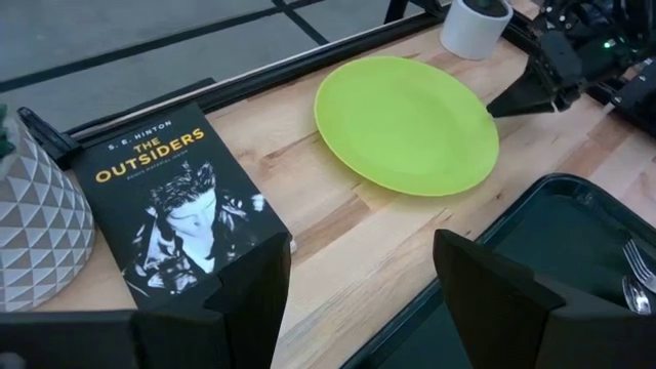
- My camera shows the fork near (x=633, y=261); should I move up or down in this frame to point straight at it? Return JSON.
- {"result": "down"}
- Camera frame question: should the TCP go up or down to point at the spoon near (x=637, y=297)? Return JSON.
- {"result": "down"}
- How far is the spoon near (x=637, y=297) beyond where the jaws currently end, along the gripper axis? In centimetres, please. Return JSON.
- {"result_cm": 20.6}
